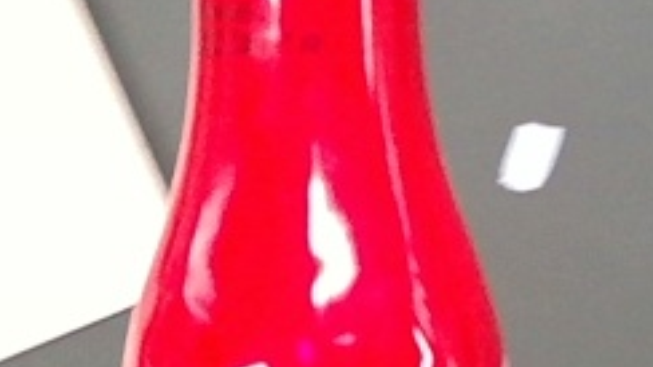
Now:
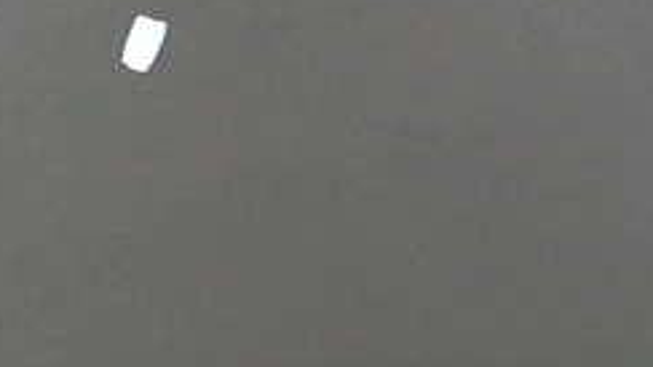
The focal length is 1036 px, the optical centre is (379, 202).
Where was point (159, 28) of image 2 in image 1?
[554, 136]
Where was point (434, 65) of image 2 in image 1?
out of view
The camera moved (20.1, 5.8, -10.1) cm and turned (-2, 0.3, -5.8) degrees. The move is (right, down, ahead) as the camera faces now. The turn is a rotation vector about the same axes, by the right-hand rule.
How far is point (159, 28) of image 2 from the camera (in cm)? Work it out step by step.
Same point in image 1: (554, 136)
Lens distortion: small
Without the rotation = (554, 136) rotated by (2, -0.3, 5.8) degrees = (556, 118)
Disparity in x = 556 − 159 = 397 px
Pixels from centre = 556 − 379 = 177 px
Depth = (focal length × move right − pixels from centre × move ahead) / disparity = (1036 × 20.1 − 177 × (-10.1)) / 397 = (20823.6 − (-1787.7)) / 397 = 22611.3 / 397 = 57.0 cm
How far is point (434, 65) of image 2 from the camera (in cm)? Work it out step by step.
Same point in image 1: out of view, so can't triangulate
Depth ≈ 58.3 cm
